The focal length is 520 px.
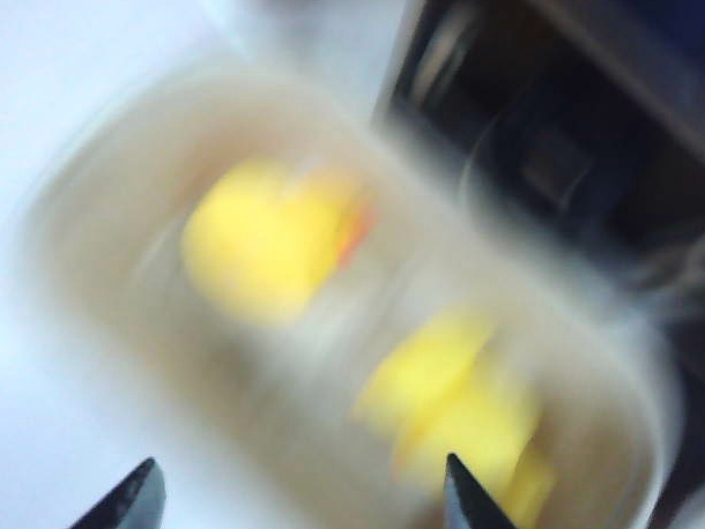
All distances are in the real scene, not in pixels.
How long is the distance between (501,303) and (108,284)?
0.14 meters

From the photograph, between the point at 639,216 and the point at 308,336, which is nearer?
the point at 639,216

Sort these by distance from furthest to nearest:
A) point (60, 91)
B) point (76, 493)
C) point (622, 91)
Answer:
point (60, 91) > point (76, 493) > point (622, 91)

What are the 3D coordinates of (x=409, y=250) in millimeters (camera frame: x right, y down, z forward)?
(22, -5, 198)

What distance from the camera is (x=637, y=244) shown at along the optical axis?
0.15 m

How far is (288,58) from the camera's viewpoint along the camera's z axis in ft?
0.69

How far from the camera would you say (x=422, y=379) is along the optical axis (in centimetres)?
16.0

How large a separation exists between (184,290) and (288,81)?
0.299 feet

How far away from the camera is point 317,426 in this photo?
0.19 meters

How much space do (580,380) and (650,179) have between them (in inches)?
2.83

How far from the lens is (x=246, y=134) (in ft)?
0.67

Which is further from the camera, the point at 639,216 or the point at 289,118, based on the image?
the point at 289,118

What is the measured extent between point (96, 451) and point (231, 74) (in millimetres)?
146

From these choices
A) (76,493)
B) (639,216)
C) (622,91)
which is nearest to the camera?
(622,91)

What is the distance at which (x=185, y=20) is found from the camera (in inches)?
8.24

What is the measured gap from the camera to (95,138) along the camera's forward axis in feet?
0.65

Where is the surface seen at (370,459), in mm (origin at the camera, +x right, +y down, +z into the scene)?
(6, 69, 187)

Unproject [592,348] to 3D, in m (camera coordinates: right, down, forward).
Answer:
(0.075, 0.026, 0.164)

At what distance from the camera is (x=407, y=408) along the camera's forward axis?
162 mm

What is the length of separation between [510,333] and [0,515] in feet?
0.59

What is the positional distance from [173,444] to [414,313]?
0.10 m

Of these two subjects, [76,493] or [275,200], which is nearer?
[275,200]

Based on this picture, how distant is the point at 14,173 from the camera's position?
0.19m
